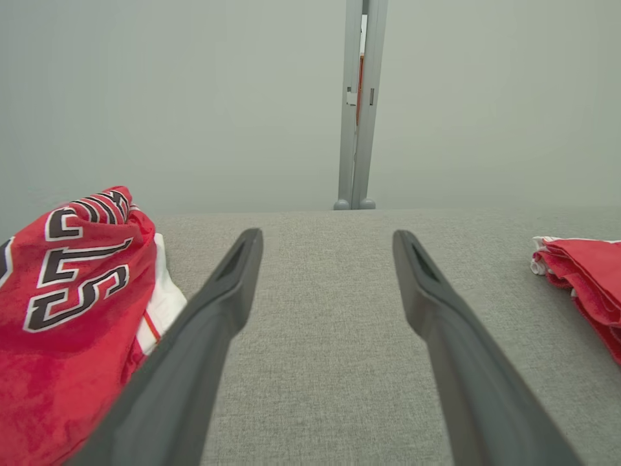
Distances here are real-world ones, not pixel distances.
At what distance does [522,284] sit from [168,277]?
13.37 inches

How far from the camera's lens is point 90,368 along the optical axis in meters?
0.207

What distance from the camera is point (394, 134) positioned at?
71.4cm

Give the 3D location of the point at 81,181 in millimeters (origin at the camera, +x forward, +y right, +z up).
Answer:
(702, -512, 116)

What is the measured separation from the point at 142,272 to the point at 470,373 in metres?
0.258

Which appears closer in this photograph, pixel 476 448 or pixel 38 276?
pixel 476 448

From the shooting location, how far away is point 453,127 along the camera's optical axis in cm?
71.5

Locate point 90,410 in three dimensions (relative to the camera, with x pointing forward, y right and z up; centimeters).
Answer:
(18.7, -13.0, -10.5)

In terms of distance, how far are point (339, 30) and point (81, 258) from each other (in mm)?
605

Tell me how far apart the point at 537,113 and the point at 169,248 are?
2.751ft

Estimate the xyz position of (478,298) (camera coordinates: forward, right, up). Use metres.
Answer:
(0.284, 0.153, -0.060)

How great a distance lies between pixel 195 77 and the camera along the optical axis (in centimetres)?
62.1

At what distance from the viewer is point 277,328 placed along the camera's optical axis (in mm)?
258

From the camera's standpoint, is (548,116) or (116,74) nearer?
(116,74)

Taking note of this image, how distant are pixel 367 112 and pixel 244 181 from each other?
1.049ft

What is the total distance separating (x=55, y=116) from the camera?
629mm

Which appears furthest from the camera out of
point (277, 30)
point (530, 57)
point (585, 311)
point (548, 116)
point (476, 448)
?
point (548, 116)

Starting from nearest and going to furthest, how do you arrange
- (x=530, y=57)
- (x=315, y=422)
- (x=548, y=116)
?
(x=315, y=422), (x=530, y=57), (x=548, y=116)

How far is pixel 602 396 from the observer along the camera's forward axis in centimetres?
20.6

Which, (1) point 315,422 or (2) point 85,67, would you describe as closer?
(1) point 315,422

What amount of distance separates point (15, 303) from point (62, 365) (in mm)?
51

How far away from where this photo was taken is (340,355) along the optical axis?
0.777ft

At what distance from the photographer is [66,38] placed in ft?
1.850
